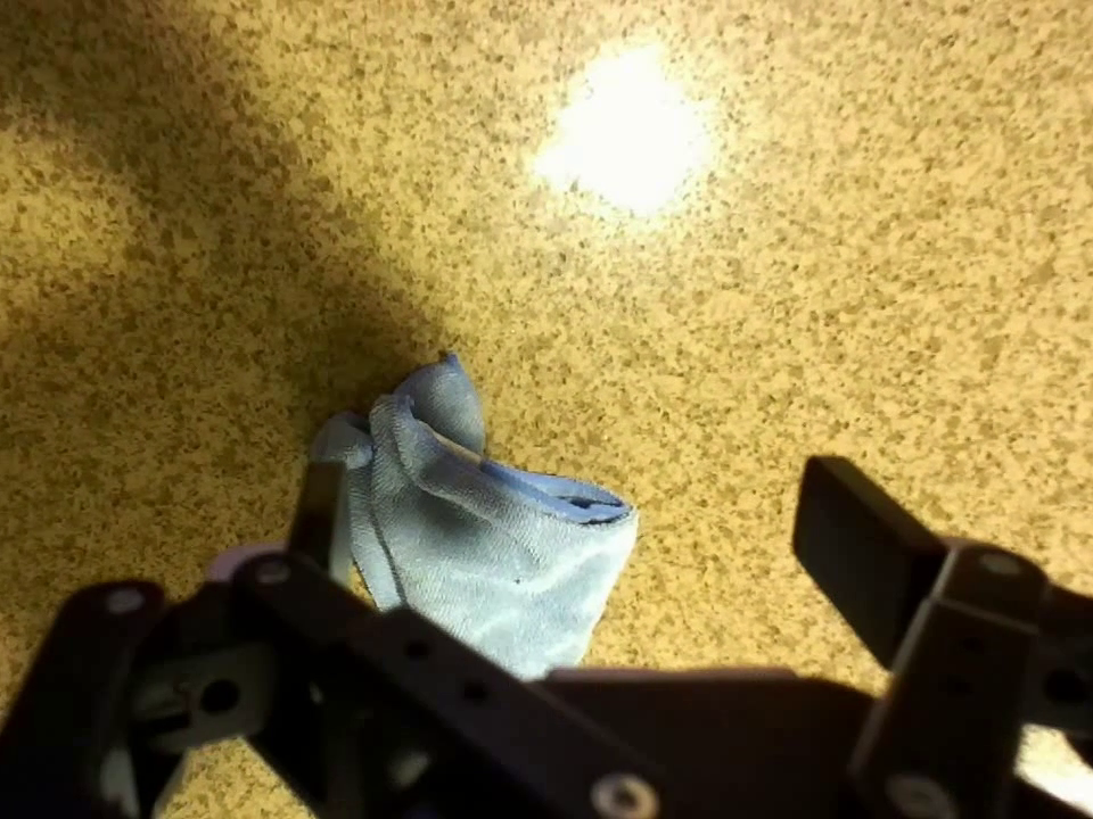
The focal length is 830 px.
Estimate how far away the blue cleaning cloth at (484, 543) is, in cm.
41.6
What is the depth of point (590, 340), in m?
0.426
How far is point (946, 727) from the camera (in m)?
0.078
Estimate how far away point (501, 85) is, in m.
0.401
